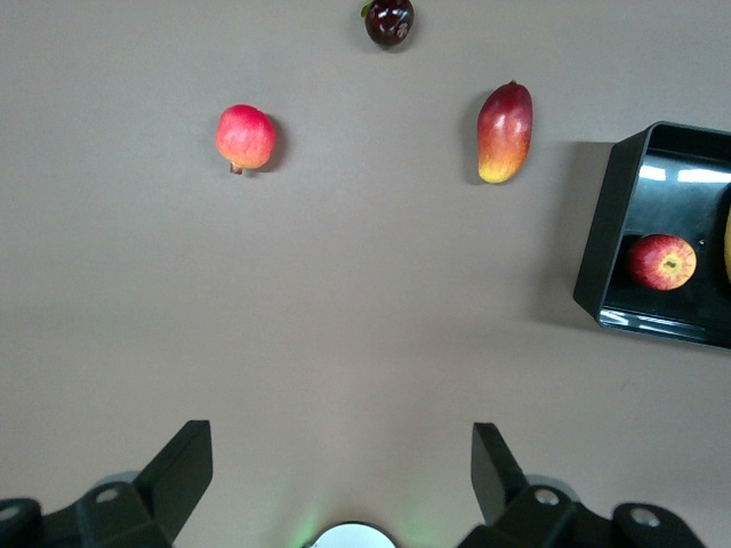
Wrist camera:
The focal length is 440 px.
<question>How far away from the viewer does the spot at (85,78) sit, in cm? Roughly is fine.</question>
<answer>62</answer>
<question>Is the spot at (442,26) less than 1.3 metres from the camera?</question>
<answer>yes</answer>
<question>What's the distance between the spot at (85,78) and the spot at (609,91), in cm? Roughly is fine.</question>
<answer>72</answer>
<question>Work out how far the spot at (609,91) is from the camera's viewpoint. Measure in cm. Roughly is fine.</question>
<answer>58</answer>
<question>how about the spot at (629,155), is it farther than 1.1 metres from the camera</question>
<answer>no</answer>
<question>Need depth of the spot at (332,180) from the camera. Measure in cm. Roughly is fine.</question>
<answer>62</answer>
